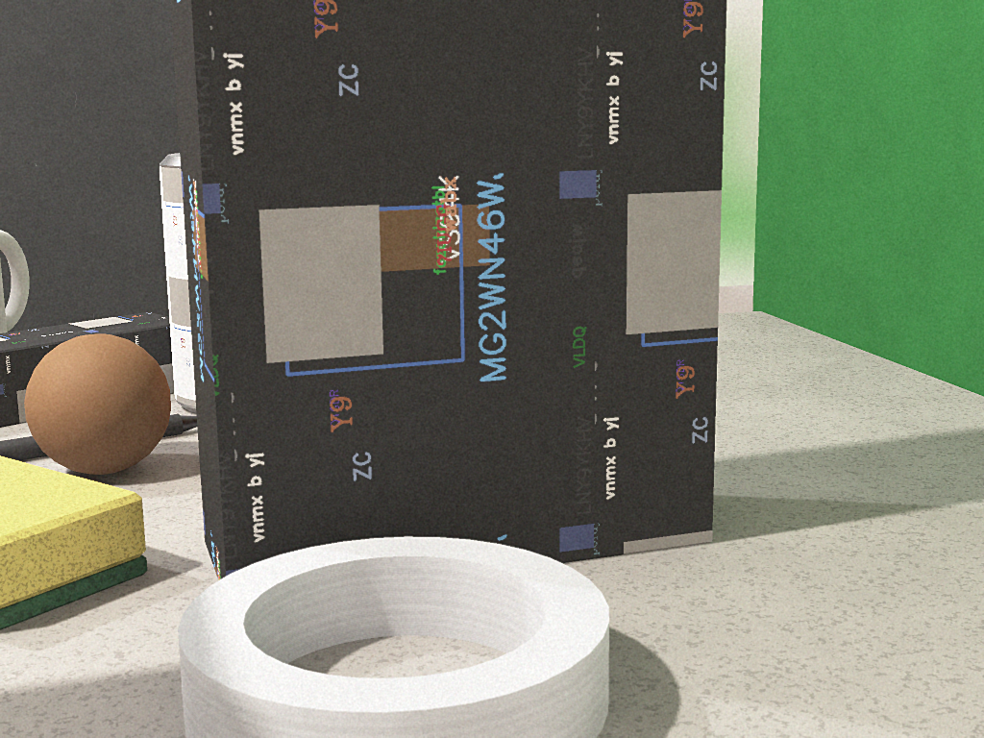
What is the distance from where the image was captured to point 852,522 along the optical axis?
456mm

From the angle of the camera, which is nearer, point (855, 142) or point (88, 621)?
point (88, 621)

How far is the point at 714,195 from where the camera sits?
1.344ft

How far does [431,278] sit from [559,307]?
1.68 inches

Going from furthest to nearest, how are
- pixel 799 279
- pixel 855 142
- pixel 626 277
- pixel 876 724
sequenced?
pixel 799 279 > pixel 855 142 > pixel 626 277 > pixel 876 724

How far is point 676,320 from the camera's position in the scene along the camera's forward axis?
1.360 ft

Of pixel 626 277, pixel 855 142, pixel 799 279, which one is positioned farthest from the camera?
pixel 799 279

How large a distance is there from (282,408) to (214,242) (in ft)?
0.17

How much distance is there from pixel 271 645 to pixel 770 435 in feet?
0.96

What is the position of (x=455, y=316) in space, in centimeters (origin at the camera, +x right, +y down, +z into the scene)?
(-1.1, -1.6, 39.0)

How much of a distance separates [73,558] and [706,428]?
0.20 m

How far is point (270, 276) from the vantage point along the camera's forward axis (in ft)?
1.21

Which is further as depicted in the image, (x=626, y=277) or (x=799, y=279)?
(x=799, y=279)

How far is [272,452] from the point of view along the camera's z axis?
38.0cm

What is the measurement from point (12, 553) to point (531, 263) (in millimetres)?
175

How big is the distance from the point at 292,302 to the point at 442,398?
5.5 cm

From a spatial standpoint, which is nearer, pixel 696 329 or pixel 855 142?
pixel 696 329

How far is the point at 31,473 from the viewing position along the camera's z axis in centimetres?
43.1

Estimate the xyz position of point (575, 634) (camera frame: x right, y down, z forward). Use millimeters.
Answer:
(20, 64, 309)

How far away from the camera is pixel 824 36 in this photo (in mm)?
763

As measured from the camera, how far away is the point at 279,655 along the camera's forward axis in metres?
0.35

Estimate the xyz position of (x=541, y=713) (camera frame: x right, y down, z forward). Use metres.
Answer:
(0.011, 0.077, 0.286)

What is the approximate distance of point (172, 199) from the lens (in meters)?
0.59
